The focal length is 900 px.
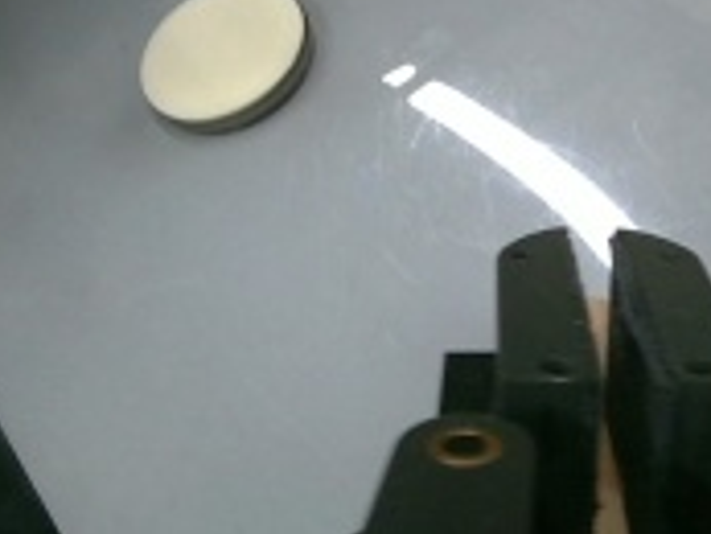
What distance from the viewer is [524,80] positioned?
159mm

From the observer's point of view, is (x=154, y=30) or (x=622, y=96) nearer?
(x=622, y=96)

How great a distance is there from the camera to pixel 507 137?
0.508 feet

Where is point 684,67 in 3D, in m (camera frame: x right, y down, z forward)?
(0.057, -0.035, 0.148)

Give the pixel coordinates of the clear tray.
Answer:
[511,2]

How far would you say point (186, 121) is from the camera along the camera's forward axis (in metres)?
0.179

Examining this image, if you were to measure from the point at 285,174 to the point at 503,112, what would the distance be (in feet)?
0.137

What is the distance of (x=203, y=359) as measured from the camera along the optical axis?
6.17 inches

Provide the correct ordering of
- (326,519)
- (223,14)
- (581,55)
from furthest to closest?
1. (223,14)
2. (581,55)
3. (326,519)

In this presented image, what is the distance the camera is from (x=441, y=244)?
5.90 inches

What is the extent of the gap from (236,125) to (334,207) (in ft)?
0.098

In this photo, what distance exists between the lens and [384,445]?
0.138m

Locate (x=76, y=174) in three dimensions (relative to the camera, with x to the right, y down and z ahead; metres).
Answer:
(-0.054, -0.018, 0.188)

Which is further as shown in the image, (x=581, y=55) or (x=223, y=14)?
(x=223, y=14)

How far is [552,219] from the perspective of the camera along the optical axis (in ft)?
0.473

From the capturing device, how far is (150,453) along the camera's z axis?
0.499 feet

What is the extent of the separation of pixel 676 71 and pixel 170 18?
0.105m

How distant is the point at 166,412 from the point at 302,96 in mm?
64
